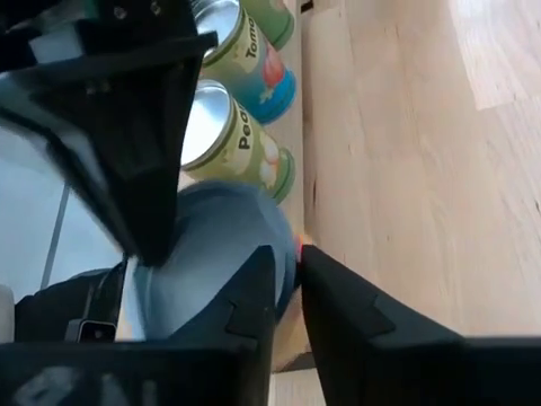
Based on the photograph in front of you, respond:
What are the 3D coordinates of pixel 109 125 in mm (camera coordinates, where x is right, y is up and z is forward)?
(-47, 22, 105)

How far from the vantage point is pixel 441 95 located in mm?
318

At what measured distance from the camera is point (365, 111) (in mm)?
352

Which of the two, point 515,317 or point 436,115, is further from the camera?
point 436,115

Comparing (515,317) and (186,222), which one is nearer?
(186,222)

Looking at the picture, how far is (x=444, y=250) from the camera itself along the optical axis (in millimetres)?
275

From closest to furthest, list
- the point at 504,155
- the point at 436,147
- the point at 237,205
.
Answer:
1. the point at 237,205
2. the point at 504,155
3. the point at 436,147

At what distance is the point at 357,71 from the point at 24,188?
245.9 cm

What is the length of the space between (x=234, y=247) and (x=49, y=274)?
202.3 cm

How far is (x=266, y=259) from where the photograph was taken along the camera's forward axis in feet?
0.302

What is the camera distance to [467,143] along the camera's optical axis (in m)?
0.294

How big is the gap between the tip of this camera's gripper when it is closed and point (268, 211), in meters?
0.021

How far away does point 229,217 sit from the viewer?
5.07 inches

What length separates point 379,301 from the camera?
71 millimetres

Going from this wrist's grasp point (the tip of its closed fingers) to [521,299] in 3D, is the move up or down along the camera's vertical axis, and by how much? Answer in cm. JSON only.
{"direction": "down", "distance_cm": 4.4}

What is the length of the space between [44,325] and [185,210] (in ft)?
2.140

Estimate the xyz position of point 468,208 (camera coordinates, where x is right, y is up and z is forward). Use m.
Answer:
(0.147, -0.004, 0.277)

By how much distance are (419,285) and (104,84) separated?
0.253m

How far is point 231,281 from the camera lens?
3.12 inches

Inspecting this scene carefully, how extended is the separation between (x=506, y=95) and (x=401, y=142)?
83mm

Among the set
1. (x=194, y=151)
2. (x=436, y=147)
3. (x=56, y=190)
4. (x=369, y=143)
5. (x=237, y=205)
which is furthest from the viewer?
(x=56, y=190)

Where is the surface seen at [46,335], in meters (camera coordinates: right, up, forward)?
(-0.388, -0.230, 0.620)

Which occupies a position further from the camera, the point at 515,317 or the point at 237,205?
the point at 515,317

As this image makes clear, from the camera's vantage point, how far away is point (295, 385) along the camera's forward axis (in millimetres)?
295

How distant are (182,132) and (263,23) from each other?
247 millimetres

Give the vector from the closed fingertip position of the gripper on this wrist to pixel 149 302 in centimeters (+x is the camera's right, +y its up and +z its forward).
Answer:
(-4.9, -1.6, 1.6)

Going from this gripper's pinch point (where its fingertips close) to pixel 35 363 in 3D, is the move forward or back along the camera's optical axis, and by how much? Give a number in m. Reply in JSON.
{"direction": "back", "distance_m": 0.077}
